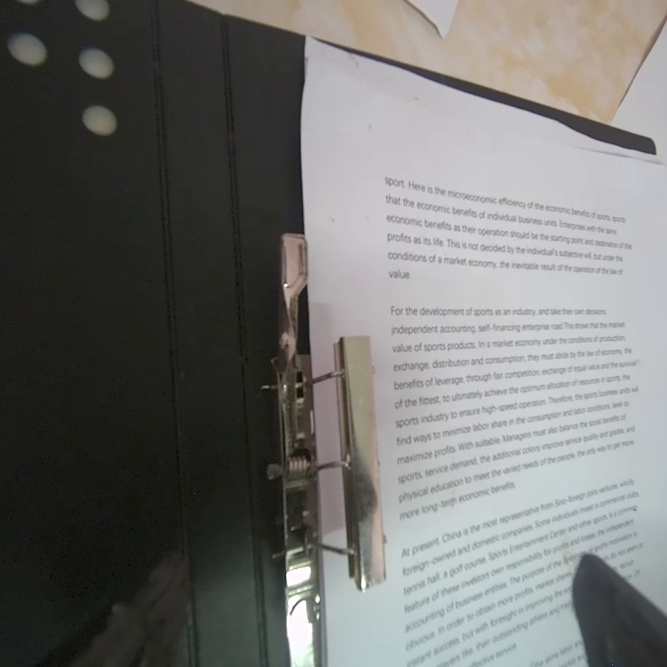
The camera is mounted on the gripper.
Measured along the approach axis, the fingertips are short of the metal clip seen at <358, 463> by 1.1 inches.
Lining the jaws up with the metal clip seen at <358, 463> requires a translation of 0.2 inches left and 0.3 inches up.
